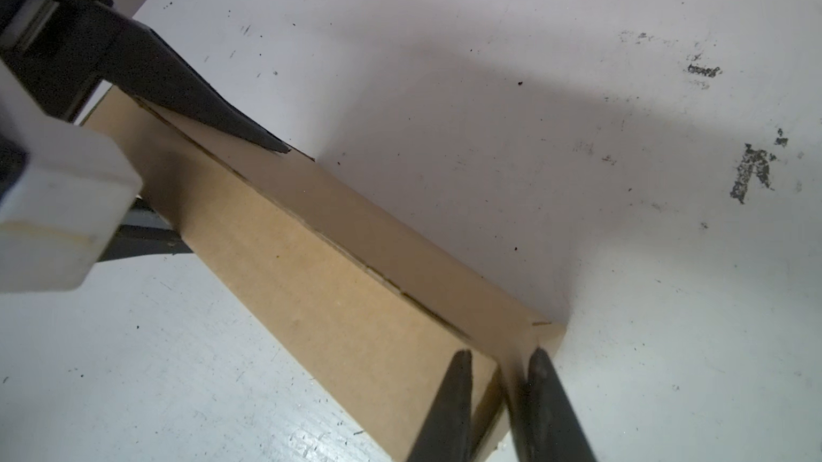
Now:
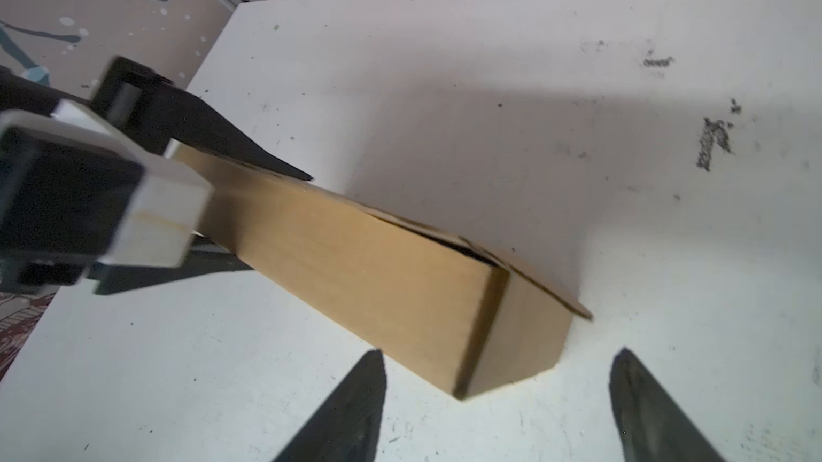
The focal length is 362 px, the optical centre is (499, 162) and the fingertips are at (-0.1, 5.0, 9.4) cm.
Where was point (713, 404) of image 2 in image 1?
[711, 454]
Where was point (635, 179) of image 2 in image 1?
[660, 196]
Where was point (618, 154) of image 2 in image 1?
[645, 164]
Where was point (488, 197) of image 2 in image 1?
[494, 186]
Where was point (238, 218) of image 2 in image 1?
[187, 186]
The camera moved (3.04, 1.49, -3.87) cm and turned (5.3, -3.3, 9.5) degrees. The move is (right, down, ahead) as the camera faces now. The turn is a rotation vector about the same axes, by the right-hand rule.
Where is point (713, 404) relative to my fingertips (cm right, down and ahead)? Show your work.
Match in image 1: (711, 454)
Lens distortion: small
With the camera's turn undone = (711, 454) rotated by (-5.3, 3.3, -9.5) degrees = (814, 481)
Parallax in x = 814 - 713 = 101 px
Pixels from centre = 814 - 499 = 315 px
Depth = (focal length × move right - pixels from centre × move ahead) / parallax = (362 × 3.04 - 315 × (-3.87)) / 101 = (1100.48 - (-1219.05)) / 101 = 2319.53 / 101 = 23.0 cm
Right of the camera ≈ 13.7 cm
Down from the camera ≈ 14.5 cm
From the fingertips = (right, down, depth) - fingertips = (13.7, 14.5, 23.0) - (-0.1, 5.0, 9.4) = (13.8, 9.5, 13.6) cm
Is that point where the fingertips would close? no
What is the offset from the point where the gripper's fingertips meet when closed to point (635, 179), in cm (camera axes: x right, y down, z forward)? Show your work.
Match in image 1: (660, 196)
Lens distortion: small
With the camera's turn undone = (660, 196) rotated by (-5.3, 3.3, -9.5) degrees = (694, 201)
Parallax in x = 694 - 635 = 59 px
Pixels from centre = 694 - 499 = 195 px
Depth = (focal length × move right - pixels from centre × move ahead) / parallax = (362 × 3.04 - 195 × (-3.87)) / 59 = (1100.48 - (-754.65)) / 59 = 1855.13 / 59 = 31.4 cm
Right of the camera = (x - centre x) × depth / focal length = (635 - 499) × 31.4 / 362 = 11.8 cm
Down from the camera = (y - centre y) × depth / focal length = (179 - 162) × 31.4 / 362 = 1.5 cm
From the fingertips = (right, down, depth) - fingertips = (11.8, 1.5, 31.4) - (-0.1, 5.0, 9.4) = (11.9, -3.5, 22.0) cm
Is that point where the fingertips would close? no
